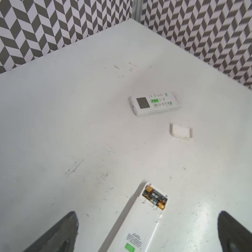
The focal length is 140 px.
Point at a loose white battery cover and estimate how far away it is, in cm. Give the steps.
Location: (181, 131)
Opposite edges: (169, 128), (192, 135)
Size in pixels = √((192 − 169)² + (135 − 128)²) = 24 px
True size ≈ 6.3 cm
Depth = focal length × true size / size in pixels = 140 × 6.3 / 24 = 36.8 cm
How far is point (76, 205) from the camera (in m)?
0.237
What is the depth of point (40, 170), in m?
0.253
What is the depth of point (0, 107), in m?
0.300
